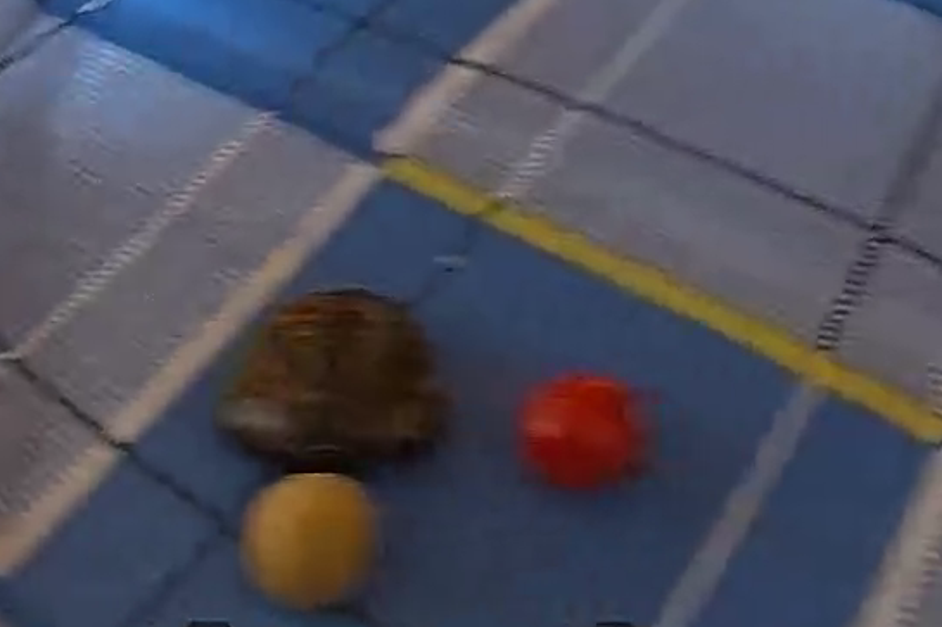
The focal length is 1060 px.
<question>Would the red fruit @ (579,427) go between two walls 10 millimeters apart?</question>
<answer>nope</answer>
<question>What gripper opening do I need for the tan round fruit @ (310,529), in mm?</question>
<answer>29</answer>
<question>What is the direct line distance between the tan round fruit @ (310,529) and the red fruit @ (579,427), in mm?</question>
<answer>61</answer>
